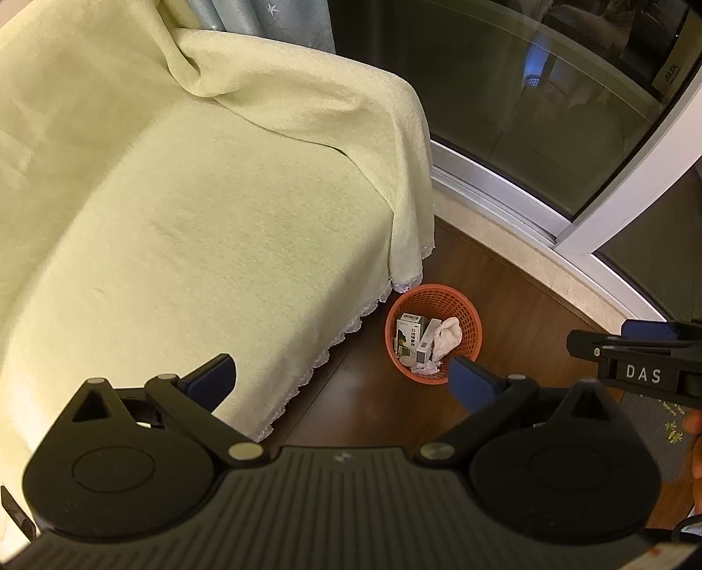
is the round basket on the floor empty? No, there are items in it.
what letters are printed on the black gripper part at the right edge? DAS
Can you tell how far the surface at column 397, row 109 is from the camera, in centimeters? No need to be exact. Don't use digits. Thirty-seven centimetres
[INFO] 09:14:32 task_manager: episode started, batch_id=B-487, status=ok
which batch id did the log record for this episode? The batch id is B-487.
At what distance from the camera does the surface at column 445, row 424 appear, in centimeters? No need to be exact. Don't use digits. Seventy-two centimetres
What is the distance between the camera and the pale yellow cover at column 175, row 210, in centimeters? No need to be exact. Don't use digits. Fifty centimetres
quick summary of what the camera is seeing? A black gripper is in front of a sofa-like seat draped in a pale yellow cover, with a small orange-red basket of boxes and crumpled white material on a dark wood floor by glass doors.
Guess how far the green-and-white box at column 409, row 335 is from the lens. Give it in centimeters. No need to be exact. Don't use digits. Sixty-nine centimetres
